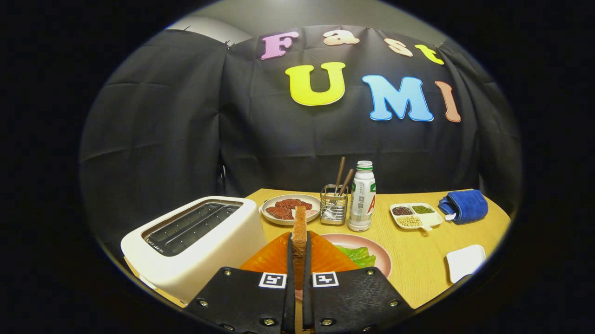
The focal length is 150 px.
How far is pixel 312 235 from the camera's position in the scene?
128 mm

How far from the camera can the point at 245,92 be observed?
2.349 ft

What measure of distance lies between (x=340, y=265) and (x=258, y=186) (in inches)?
31.78

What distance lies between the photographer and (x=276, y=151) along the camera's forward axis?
0.750m

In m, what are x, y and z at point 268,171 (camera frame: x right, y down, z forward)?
(-0.179, -0.010, 0.795)

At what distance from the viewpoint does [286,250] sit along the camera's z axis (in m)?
0.103

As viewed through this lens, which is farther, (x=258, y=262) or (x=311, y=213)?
(x=311, y=213)

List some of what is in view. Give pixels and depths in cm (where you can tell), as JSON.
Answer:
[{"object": "yellow wooden table", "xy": [418, 264]}, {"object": "toaster", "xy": [195, 241]}, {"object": "small metal holder", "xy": [333, 206], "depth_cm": 40.6}, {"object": "rolled blue cloth", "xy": [465, 206]}, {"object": "pink plate", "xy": [379, 255], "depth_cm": 22.4}, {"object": "pale plate", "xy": [282, 221], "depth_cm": 40.3}]

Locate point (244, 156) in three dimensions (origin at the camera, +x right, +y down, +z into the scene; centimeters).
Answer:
(-32.6, -10.9, 81.0)

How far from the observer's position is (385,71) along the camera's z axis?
52.6 centimetres

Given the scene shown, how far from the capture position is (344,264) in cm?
8.0

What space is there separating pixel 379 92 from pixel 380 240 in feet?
2.372

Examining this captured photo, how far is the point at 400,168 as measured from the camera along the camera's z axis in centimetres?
62.7

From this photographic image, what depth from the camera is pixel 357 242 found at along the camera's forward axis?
11.01 inches

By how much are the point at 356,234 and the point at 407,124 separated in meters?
0.625

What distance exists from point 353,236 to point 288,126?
2.030 ft

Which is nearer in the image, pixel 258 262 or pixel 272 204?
pixel 258 262

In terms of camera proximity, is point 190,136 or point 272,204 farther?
point 190,136
